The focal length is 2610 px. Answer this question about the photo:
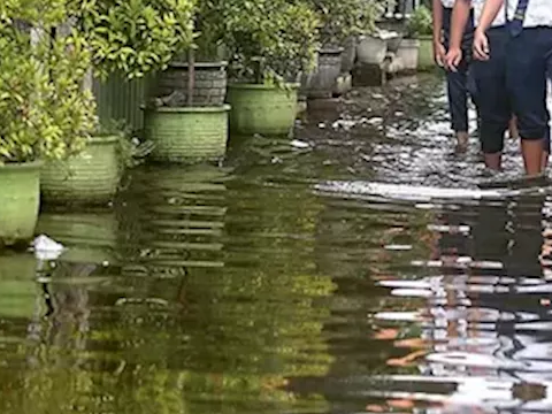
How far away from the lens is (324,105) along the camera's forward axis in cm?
2241

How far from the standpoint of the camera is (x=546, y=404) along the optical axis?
8.53 m

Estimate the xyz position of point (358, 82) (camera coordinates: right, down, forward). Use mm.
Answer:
(804, -1222, 25583)

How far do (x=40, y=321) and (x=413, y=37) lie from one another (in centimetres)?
1871

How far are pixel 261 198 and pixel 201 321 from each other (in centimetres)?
470

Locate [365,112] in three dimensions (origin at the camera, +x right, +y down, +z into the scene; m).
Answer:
(0.74, -0.79, 21.78)

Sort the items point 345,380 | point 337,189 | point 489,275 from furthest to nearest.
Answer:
point 337,189 > point 489,275 > point 345,380

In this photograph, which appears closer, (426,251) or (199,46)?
(426,251)

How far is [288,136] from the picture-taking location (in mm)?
19025

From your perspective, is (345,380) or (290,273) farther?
(290,273)

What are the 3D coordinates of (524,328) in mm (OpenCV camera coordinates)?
(967, 472, 10136)

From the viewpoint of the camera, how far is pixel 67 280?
448 inches

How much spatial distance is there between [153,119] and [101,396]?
8.20 meters

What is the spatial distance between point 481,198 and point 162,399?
6739mm

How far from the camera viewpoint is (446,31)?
2165cm

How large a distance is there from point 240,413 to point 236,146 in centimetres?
987

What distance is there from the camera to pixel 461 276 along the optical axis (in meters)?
11.7

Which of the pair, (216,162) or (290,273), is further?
(216,162)

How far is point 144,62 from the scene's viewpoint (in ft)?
47.8

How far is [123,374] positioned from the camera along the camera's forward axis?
903cm

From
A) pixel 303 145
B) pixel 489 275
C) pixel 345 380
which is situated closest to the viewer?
pixel 345 380

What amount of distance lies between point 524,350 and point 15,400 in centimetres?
207

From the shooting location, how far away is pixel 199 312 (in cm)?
1050
